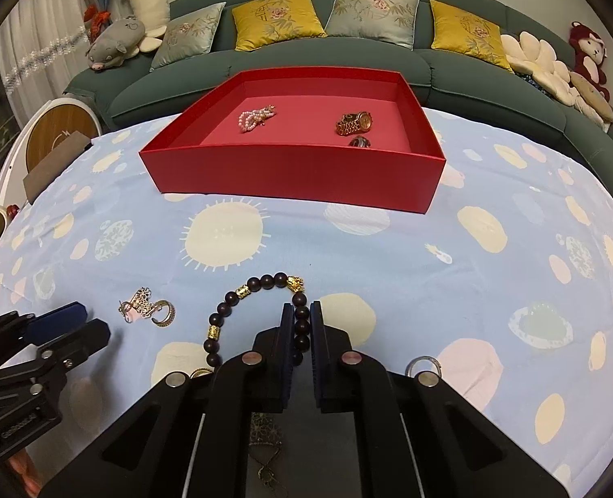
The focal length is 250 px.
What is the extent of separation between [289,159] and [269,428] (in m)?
0.16

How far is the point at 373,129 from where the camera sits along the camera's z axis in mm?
252

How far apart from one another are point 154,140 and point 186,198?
0.07 metres

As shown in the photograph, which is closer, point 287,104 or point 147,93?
point 287,104

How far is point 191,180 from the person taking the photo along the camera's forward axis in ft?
0.62

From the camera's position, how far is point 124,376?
0.359ft

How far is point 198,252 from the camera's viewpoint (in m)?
0.16

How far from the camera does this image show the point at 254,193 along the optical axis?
0.619 ft

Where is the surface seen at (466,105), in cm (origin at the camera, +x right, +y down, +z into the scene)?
(54.9, -48.5, 61.6)

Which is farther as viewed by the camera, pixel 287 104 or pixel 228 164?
pixel 287 104

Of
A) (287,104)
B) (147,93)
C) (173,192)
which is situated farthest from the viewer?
(147,93)

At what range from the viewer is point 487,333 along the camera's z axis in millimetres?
113

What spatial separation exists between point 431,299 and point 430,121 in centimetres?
25.1

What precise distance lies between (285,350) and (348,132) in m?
0.23

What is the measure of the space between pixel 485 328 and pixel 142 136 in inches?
19.23

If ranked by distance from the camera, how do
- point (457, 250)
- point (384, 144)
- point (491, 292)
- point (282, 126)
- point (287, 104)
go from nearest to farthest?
point (491, 292) → point (457, 250) → point (384, 144) → point (282, 126) → point (287, 104)

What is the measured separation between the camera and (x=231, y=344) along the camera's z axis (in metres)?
0.12

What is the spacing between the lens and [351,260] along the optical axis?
15.0 centimetres

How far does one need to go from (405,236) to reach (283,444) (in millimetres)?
144

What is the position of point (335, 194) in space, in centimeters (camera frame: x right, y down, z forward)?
(2.1, -3.8, 17.4)

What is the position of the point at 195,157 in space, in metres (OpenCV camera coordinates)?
(-0.084, -0.069, 0.167)

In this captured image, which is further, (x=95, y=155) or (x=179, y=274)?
(x=95, y=155)

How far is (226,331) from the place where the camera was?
0.423 feet
